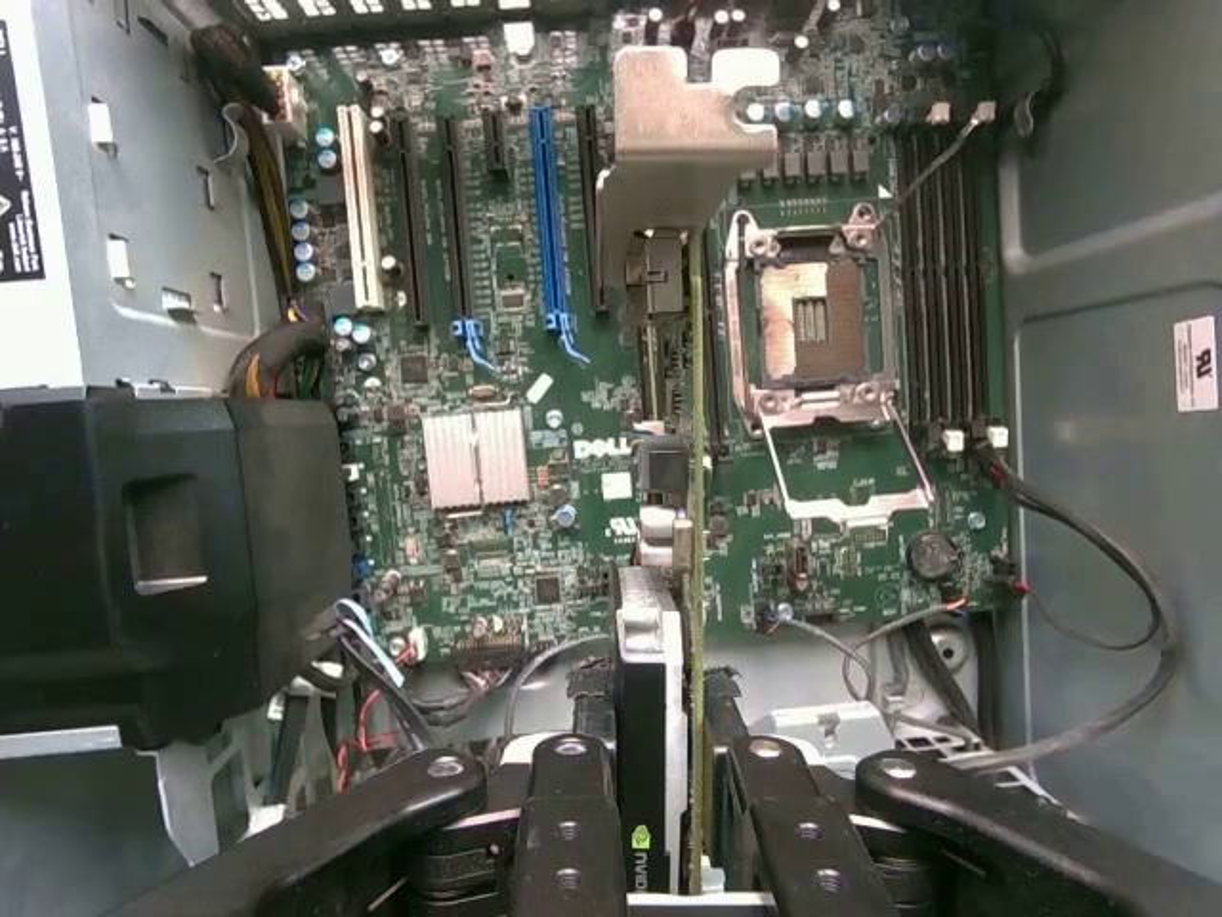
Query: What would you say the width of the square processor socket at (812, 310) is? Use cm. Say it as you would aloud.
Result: Five centimetres
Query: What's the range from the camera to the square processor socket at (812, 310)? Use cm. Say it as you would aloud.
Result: Thirty-five centimetres
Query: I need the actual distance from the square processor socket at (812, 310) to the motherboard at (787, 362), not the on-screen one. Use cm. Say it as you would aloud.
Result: Three centimetres
